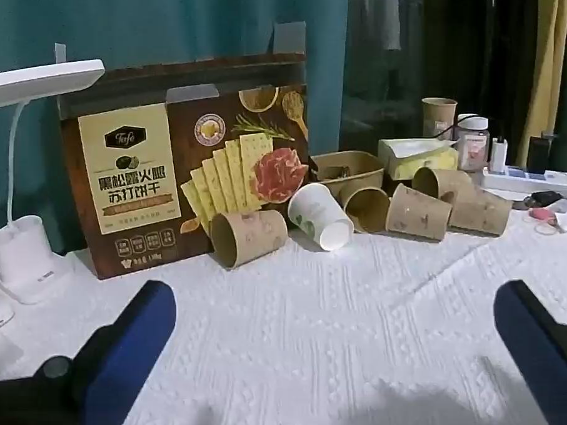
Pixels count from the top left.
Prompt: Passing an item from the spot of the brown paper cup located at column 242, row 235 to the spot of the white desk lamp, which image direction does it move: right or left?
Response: left

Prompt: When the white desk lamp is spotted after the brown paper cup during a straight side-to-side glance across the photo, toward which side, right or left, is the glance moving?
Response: left

